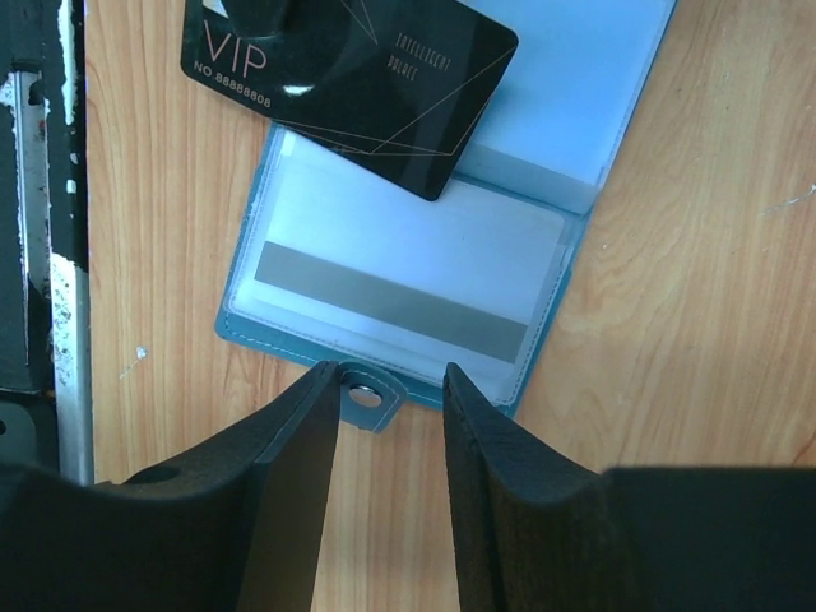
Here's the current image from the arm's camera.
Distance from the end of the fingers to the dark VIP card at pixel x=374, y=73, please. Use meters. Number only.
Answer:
0.080
